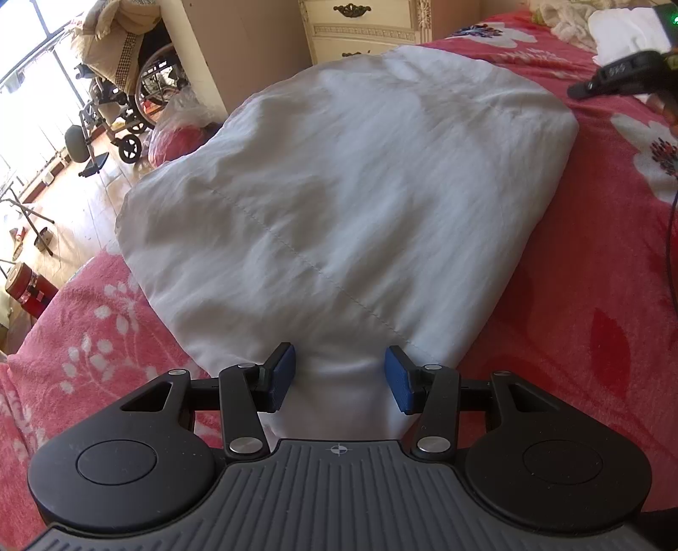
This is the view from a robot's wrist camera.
Camera-to-pixel [440, 37] range?
=> 683 millimetres
depth from camera for pixel [204, 124]
=> 1180 millimetres
Pixel [308, 110] — depth?
=> 261 millimetres
Between pixel [80, 210] and pixel [607, 358], which is further from where the shot was taken?
=> pixel [80, 210]
How far does pixel [176, 346] lie from the point of view of this shot?
=> 175 millimetres
